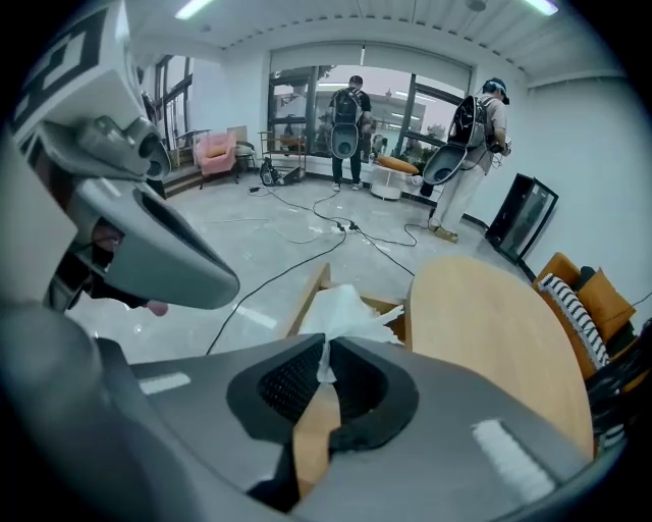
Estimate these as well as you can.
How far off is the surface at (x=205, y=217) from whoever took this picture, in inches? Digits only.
46.8

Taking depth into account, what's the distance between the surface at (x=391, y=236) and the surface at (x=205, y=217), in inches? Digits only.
66.1

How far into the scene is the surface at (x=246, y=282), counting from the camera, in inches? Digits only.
27.8

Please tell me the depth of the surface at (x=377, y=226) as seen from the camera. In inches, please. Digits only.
51.9

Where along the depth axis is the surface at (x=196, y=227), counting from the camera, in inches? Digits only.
41.3

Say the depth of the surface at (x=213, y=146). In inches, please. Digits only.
72.7

